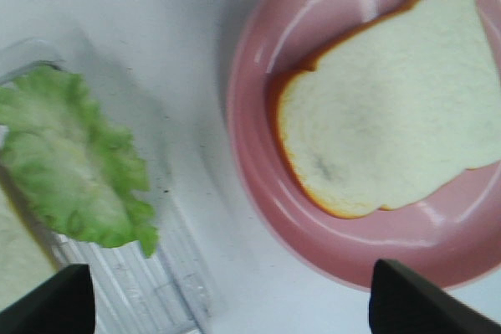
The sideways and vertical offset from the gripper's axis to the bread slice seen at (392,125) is 3.7 inches to the right and 0.7 inches up.
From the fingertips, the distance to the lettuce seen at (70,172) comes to 6.0 inches.
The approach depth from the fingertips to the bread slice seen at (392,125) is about 5.0 inches.
